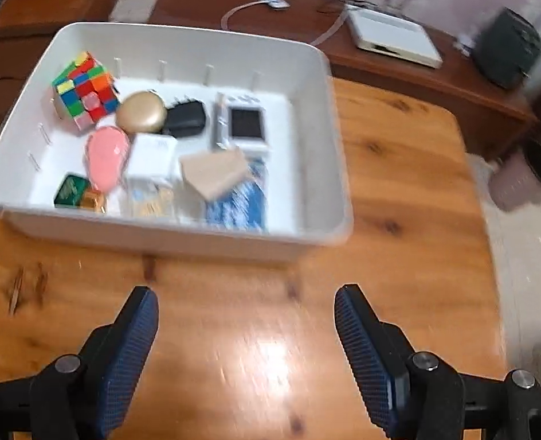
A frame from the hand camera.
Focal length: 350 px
[request] Compute the depth of the surface at (270, 202) in camera coordinates. Report lengths in mm.
[reply] 368 mm
[request] Tell me how far into the scene the surface at (493, 177) sits, measured from the camera. Report lengths in mm.
[reply] 1357 mm
[request] From where the camera sits, does the surface at (231, 232) lie nearer than the surface at (289, 97)?
[reply] yep
[request] Along the viewing direction, how far away is the surface at (444, 234) in mm?
[reply] 404 mm
